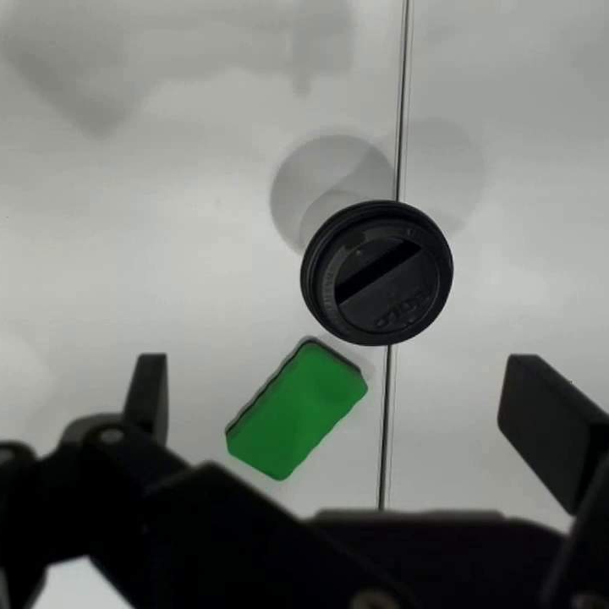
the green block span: 10.5 cm
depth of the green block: 43.8 cm
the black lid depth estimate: 31.1 cm
